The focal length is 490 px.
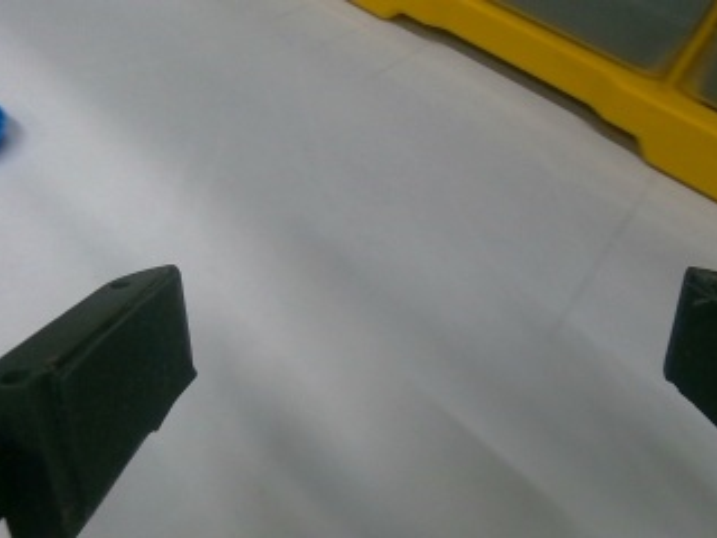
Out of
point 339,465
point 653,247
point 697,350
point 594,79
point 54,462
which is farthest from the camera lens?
point 594,79

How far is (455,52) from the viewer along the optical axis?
0.232 metres

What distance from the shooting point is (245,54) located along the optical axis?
0.211m

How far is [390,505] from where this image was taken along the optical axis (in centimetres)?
11.1

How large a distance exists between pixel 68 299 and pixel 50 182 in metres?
0.047

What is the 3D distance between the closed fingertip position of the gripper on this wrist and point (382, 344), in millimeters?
29

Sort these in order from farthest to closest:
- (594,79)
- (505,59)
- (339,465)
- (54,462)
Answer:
(505,59) → (594,79) → (339,465) → (54,462)

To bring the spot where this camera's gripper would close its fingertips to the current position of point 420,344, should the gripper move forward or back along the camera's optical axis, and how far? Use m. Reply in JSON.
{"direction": "forward", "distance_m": 0.025}

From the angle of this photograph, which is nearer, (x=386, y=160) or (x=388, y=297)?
(x=388, y=297)

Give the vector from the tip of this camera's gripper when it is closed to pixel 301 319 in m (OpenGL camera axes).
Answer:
(-0.031, -0.008, -0.026)

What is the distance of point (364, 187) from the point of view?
0.562 ft

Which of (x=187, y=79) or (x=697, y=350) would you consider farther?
(x=187, y=79)

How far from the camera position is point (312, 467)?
0.114 metres

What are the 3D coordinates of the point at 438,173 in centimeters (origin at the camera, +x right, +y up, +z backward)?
(3.0, 3.5, -18.0)

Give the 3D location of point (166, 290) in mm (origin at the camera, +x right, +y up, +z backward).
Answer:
(-31, -3, -81)

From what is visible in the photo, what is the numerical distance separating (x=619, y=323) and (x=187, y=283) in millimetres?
131

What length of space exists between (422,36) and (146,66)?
4.98 inches

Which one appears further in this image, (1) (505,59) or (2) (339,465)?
(1) (505,59)

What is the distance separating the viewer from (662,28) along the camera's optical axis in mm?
173

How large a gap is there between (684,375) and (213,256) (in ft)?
0.399

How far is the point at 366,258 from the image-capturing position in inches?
6.01

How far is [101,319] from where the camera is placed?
68 millimetres

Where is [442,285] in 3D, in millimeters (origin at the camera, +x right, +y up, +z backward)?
(26, -5, -149)

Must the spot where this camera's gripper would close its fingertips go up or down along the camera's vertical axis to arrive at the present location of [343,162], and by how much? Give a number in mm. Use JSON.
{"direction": "up", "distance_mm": 45}

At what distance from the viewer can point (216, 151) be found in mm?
174

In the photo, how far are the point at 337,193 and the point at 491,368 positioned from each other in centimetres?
7.7

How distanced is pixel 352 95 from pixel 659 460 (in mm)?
167
